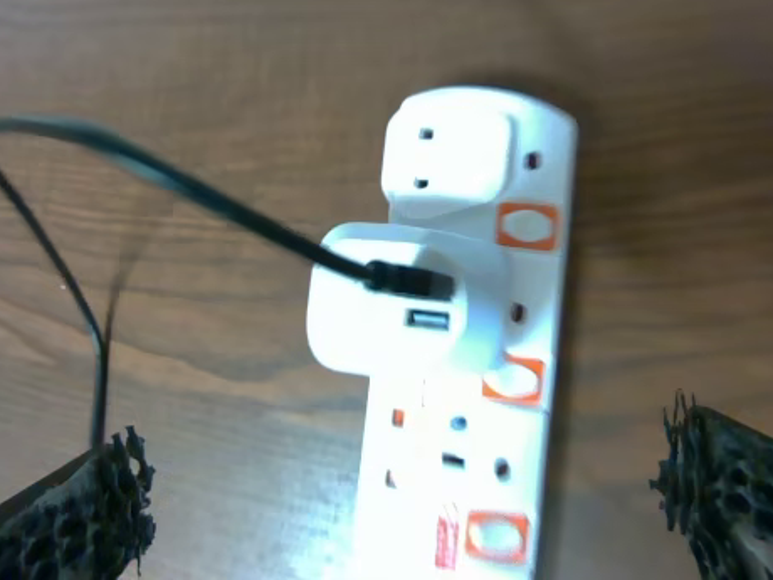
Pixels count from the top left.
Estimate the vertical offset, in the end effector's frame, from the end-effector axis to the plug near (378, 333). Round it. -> Shift 2 centimeters down.
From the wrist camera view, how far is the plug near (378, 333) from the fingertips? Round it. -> Something like 9 centimeters.
